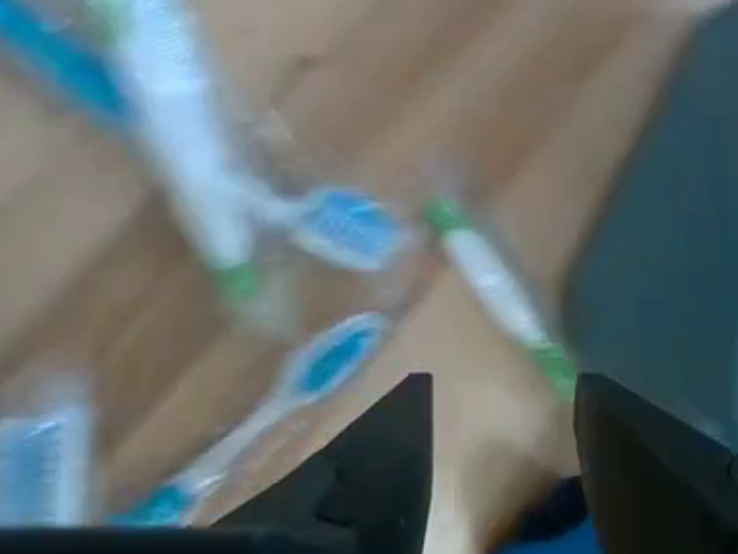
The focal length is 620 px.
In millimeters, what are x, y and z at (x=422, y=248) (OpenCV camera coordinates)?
(17, -9, 194)

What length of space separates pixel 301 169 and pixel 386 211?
1.16 inches

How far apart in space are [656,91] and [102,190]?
0.216 meters

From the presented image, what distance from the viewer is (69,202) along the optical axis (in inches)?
5.52

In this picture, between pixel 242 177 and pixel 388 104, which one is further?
pixel 388 104

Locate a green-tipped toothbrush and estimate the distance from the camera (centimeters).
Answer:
(493, 286), 20.8 centimeters

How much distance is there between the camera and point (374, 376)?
19.2cm

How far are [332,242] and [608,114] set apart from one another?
135mm

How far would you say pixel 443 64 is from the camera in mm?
188

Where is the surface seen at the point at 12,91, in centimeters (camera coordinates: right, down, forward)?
(-6.9, -3.6, 13.2)

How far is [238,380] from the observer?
0.550 feet

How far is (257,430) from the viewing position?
169 millimetres

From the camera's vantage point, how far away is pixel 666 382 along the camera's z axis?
7.51 inches

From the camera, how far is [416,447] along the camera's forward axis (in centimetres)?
7.8

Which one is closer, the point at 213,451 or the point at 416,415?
the point at 416,415

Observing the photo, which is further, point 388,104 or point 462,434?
point 462,434

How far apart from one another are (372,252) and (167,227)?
0.172ft

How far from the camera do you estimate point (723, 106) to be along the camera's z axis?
0.214 metres
